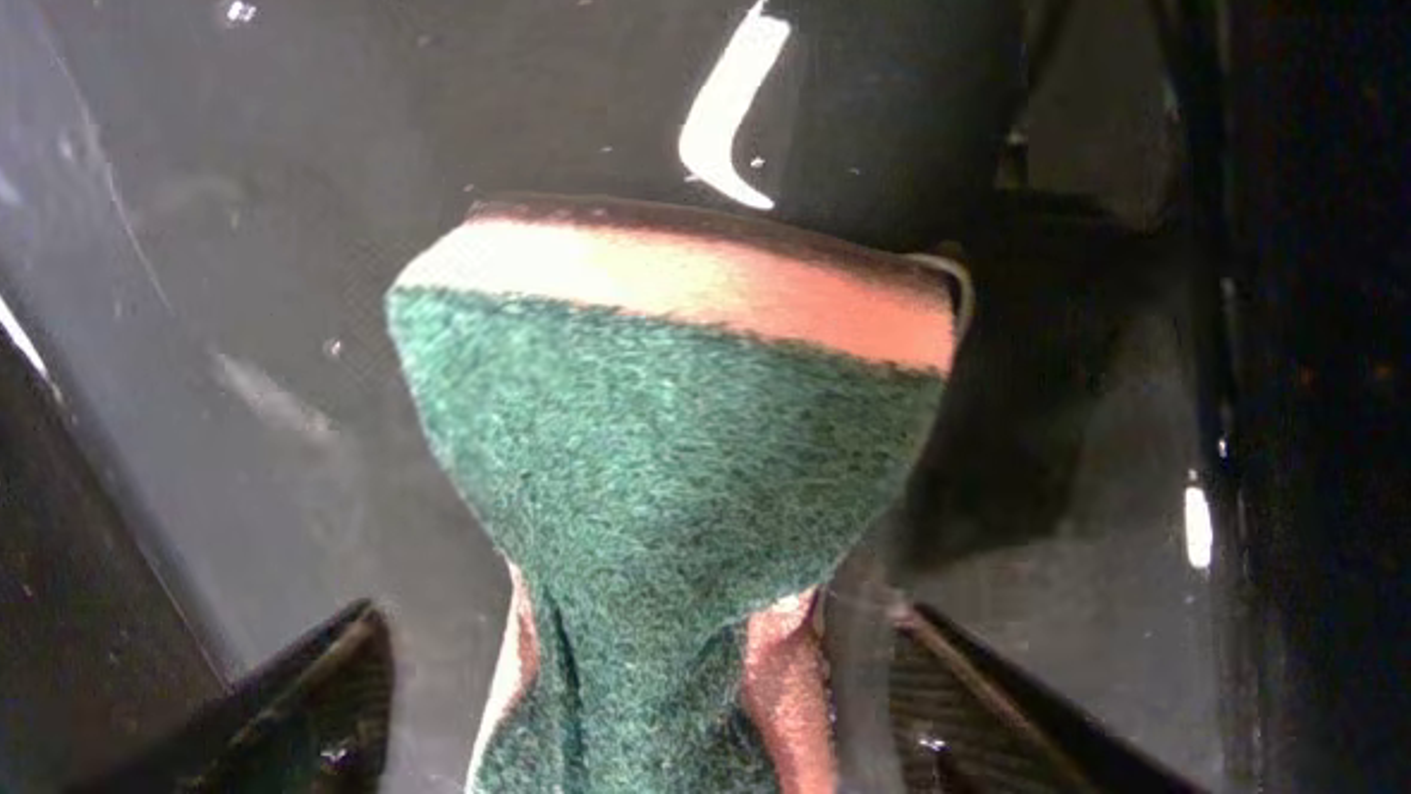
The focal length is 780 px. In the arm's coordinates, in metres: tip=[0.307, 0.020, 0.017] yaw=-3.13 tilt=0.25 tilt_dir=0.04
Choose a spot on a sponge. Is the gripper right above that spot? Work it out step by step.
Sponge: at (670, 412)
Spot straight below the gripper: (637, 644)
Offset right in the picture ≈ 0.004 m
Offset up in the picture ≈ 0.035 m
Picture right, in the arm's axes = (cos(yaw), sin(yaw)) = (cos(-3.13), sin(-3.13)) = (-1.000, -0.012)
Picture up, in the arm's axes = (-sin(yaw), cos(yaw)) = (0.012, -1.000)
Move = offset right · picture right + offset up · picture up = 0.004 · (-1.000, -0.012) + 0.035 · (0.012, -1.000) = (-0.004, -0.035) m
Target = tip + move = (0.307, 0.020) + (-0.004, -0.035) = (0.303, -0.015) m
Distance to move = √((-0.004)² + (-0.035)²) = 0.035 m
Lined up (within 0.02 m)? 0.035 ≥ 0.02, so no
